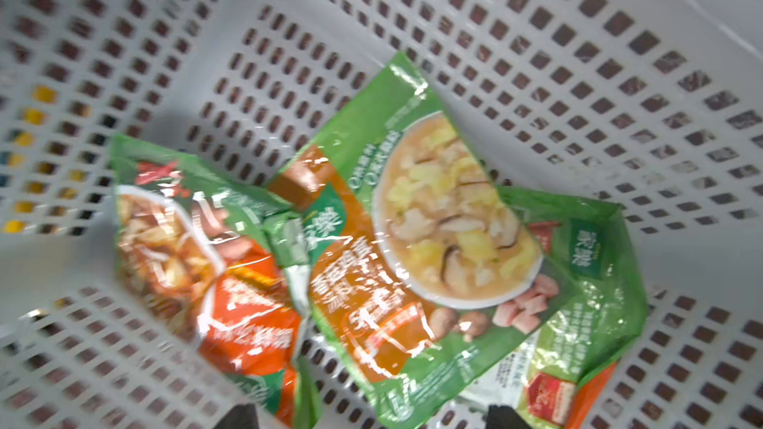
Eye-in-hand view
(1) With columns numbered from the right edge, is the column shift that would bring the packet at pixel (208, 239) to the centre negative or positive?
Solution: negative
(2) If the gripper must move toward the packet at pixel (208, 239), should it shift left or right in the camera image?
Solution: left
